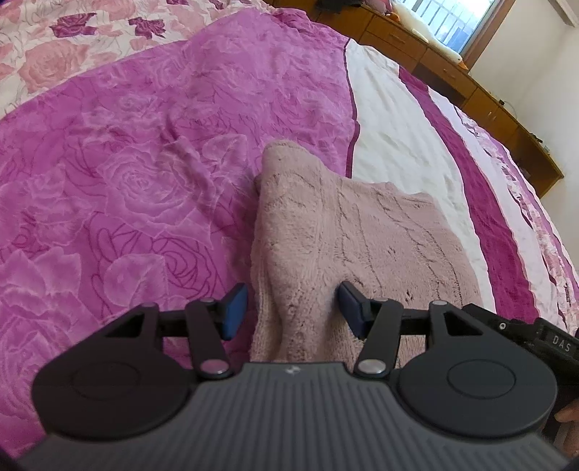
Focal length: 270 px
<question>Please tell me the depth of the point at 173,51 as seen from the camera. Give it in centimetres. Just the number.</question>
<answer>35.7</answer>
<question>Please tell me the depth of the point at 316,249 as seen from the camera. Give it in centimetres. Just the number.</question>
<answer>16.2</answer>
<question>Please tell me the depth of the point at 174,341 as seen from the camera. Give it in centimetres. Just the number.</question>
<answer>13.4</answer>
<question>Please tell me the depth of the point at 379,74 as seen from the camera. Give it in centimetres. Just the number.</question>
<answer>82.3</answer>
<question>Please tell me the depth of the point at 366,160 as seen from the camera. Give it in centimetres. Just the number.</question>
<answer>38.1</answer>
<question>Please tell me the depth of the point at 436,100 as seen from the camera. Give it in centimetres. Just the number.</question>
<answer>103.5</answer>
